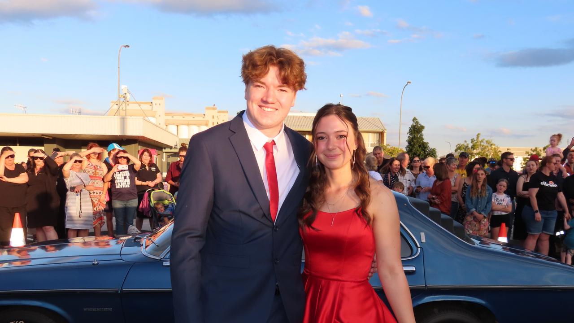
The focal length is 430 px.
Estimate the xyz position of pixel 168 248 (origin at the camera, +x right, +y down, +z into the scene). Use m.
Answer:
(-0.87, 0.64, 3.20)

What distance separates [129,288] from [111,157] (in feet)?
19.2

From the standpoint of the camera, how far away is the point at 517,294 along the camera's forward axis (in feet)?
10.1

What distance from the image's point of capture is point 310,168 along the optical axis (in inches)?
84.0

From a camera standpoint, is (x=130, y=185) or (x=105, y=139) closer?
(x=130, y=185)

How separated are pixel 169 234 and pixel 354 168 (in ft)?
5.81

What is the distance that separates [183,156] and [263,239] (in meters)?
7.52

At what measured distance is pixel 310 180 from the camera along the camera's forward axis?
2.25 meters

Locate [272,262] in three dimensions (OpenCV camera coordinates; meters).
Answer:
(-0.06, 0.42, 1.81)

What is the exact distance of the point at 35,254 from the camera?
3.52 metres

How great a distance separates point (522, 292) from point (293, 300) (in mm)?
2051

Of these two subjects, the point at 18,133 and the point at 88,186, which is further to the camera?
the point at 18,133

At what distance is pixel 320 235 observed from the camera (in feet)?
7.00

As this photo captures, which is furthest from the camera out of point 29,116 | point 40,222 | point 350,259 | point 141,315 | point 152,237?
point 29,116

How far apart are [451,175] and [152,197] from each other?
16.9 ft

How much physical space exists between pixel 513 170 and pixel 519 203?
4.51ft

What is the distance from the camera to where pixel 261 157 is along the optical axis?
1.94 metres

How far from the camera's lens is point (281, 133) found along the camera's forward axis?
205 centimetres

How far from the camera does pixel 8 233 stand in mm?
6664

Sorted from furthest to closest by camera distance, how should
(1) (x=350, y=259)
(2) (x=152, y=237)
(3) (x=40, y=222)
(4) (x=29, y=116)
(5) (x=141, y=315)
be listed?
(4) (x=29, y=116) → (3) (x=40, y=222) → (2) (x=152, y=237) → (5) (x=141, y=315) → (1) (x=350, y=259)

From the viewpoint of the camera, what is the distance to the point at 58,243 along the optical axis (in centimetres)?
398

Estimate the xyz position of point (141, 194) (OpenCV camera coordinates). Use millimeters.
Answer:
(-2743, 615, 8219)

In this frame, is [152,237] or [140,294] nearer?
[140,294]
